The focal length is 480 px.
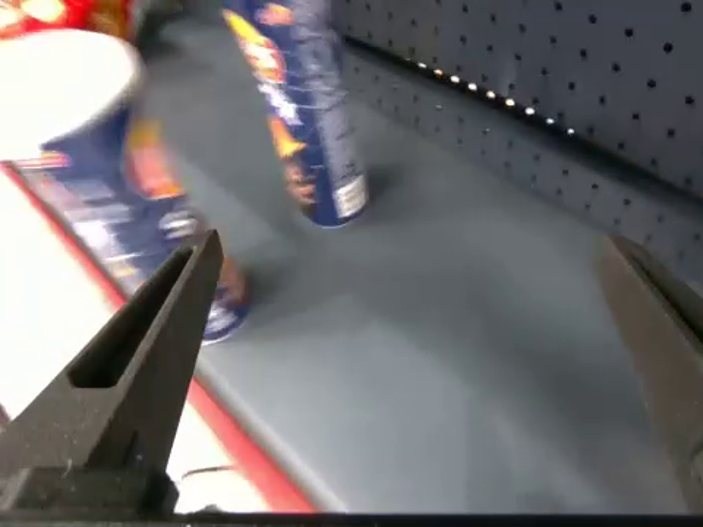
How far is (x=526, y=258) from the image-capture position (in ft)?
1.260

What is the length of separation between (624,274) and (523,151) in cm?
32.6

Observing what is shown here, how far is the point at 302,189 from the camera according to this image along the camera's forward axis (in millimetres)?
379

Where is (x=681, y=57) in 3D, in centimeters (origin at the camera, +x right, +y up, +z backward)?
(21.4, 13.3, -30.0)

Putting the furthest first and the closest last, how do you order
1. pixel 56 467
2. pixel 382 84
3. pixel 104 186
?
pixel 382 84 → pixel 104 186 → pixel 56 467

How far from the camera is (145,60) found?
23.59 inches

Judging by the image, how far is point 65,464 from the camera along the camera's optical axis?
0.213 ft

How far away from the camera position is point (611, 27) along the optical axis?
1.036 feet

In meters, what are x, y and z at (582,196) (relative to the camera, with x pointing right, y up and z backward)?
(0.195, 0.056, -0.397)

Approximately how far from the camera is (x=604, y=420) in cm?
31.6

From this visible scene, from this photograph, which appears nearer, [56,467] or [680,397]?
[56,467]

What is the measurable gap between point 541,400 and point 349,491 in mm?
144

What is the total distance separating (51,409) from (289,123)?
0.279 meters

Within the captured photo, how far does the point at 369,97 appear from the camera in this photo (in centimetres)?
49.5

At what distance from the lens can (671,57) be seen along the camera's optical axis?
30.4 centimetres

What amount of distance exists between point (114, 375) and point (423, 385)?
0.916 feet

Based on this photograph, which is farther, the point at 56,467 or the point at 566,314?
the point at 566,314
